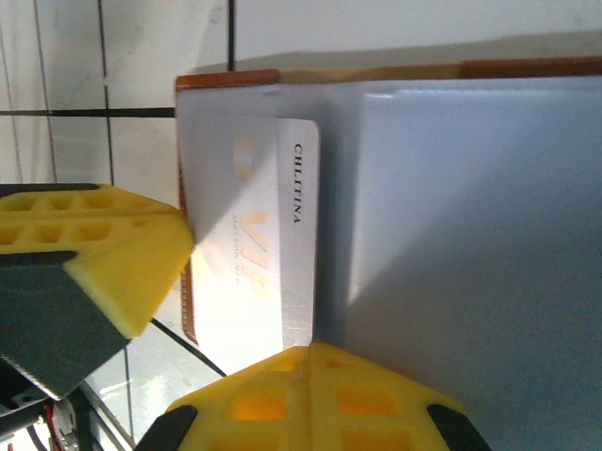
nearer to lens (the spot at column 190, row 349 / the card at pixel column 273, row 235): the card at pixel column 273, row 235
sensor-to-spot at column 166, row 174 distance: 6 inches
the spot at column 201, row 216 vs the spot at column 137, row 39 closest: the spot at column 201, row 216
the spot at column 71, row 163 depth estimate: 9 inches
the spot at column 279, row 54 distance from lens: 4 inches
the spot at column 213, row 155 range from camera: 5 inches
